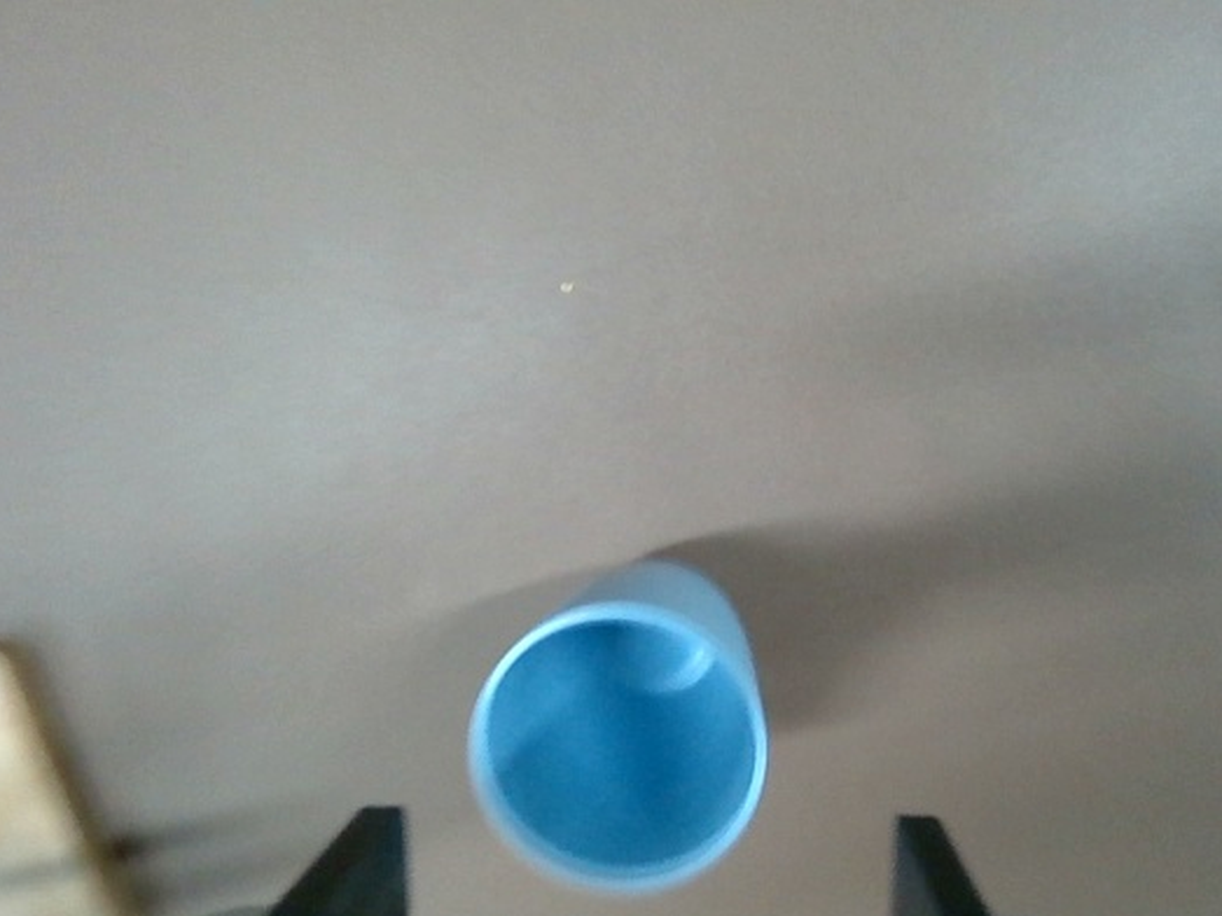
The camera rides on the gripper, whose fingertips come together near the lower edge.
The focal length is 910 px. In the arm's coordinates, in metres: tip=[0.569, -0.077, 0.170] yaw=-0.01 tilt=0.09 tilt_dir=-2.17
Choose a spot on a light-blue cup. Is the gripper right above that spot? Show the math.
Light-blue cup: pixel (573, 795)
Where the gripper would land: (704, 621)
Gap right in the picture ≈ -0.036 m
Gap up in the picture ≈ -0.033 m
Picture right, in the arm's axes = (cos(yaw), sin(yaw)) = (cos(-0.01), sin(-0.01)) = (1.000, -0.010)
Picture up, in the arm's axes = (-sin(yaw), cos(yaw)) = (0.010, 1.000)
Move = gap right × picture right + gap up × picture up = -0.036 × (1.000, -0.010) + (-0.033) × (0.010, 1.000) = (-0.036, -0.033) m
Target = tip + move = (0.569, -0.077) + (-0.036, -0.033) = (0.533, -0.110) m
Length of the move = √((-0.036)² + (-0.033)²) = 0.049 m
Lined up (within 0.02 m)? 0.049 ≥ 0.02, so no
